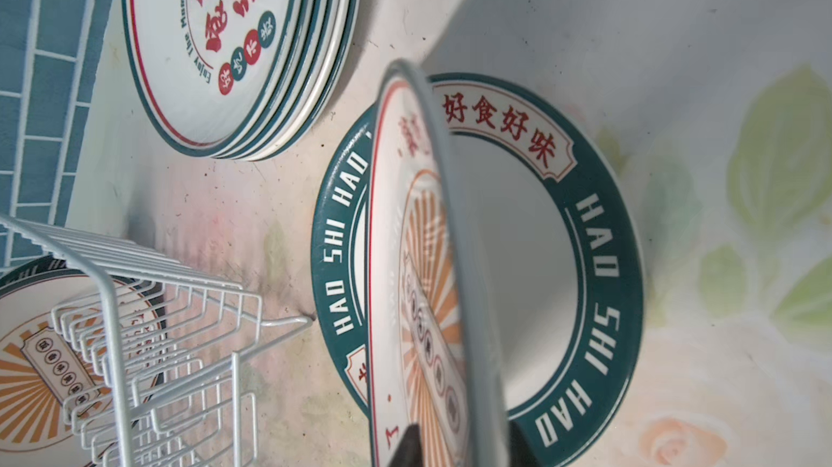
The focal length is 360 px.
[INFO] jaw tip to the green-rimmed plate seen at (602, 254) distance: 3.3 in
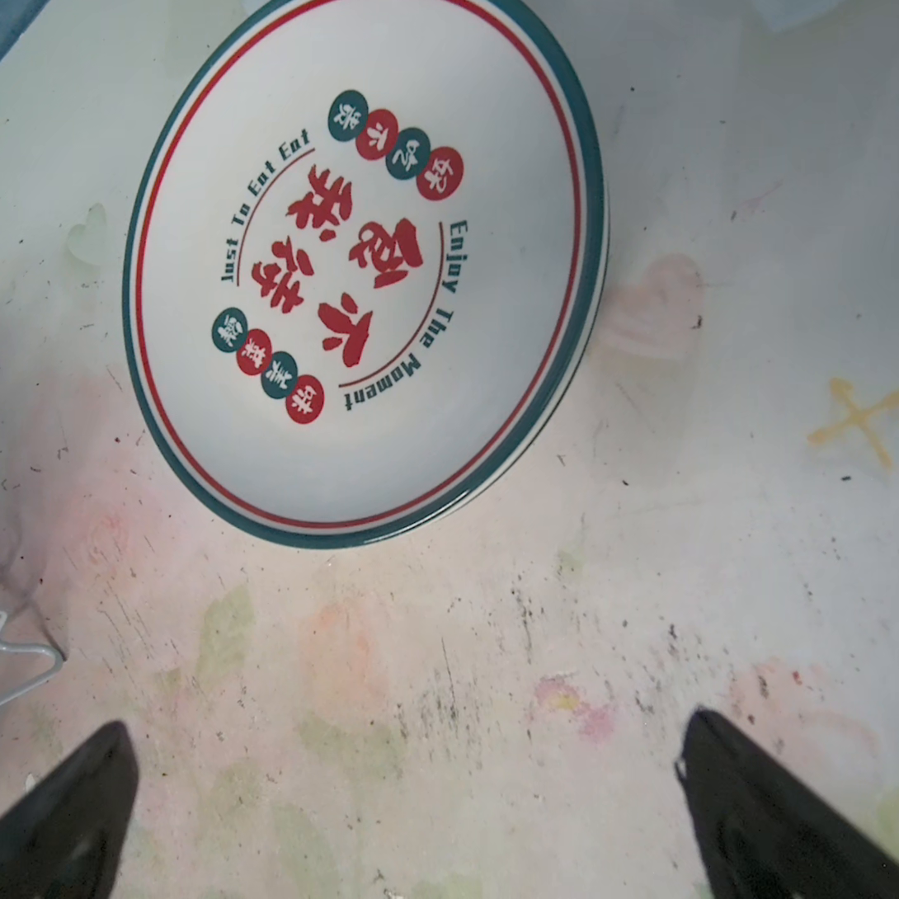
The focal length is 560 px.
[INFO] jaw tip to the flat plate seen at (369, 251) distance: 6.6 in
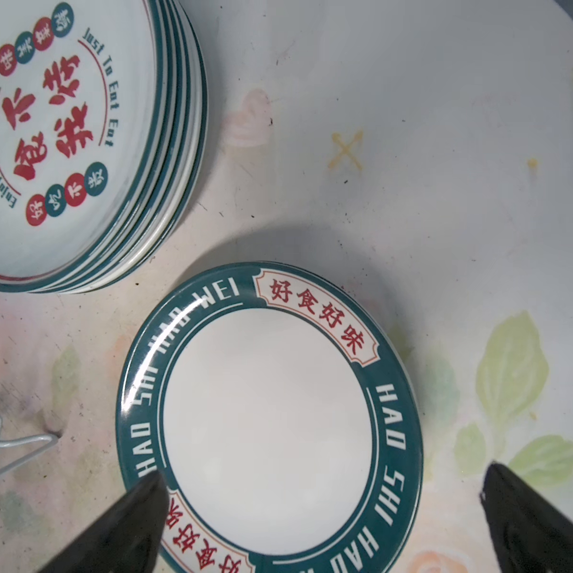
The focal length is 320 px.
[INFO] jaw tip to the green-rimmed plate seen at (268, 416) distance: 4.2 in
